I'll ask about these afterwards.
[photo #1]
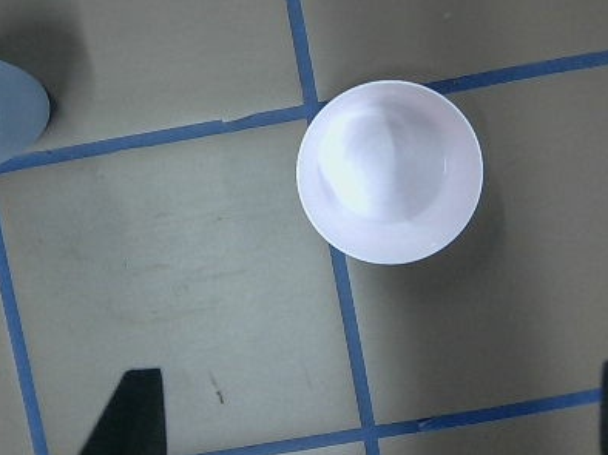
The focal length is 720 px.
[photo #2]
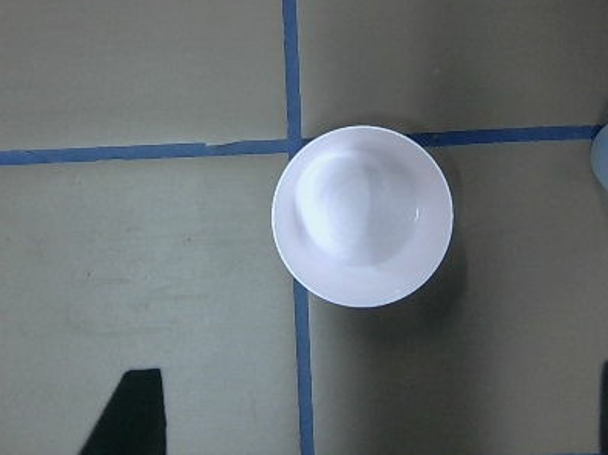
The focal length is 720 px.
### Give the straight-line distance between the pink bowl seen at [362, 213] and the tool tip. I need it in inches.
roughly 13.9 inches

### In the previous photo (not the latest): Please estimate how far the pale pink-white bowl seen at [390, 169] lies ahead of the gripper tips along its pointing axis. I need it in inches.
roughly 13.5 inches

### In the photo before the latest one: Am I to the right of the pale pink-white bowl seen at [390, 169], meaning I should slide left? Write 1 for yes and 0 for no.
0

